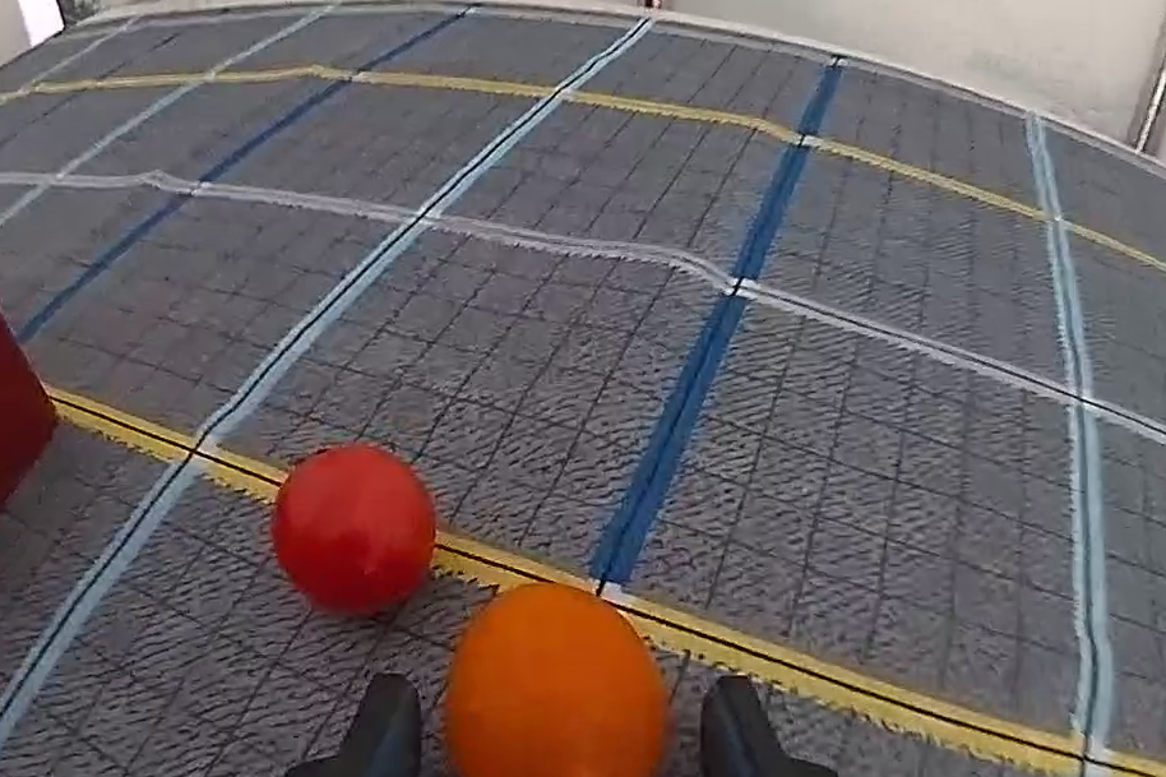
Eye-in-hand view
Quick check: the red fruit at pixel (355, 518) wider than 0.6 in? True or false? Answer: True.
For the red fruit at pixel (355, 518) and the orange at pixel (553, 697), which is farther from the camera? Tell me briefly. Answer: The red fruit, it's more distant.
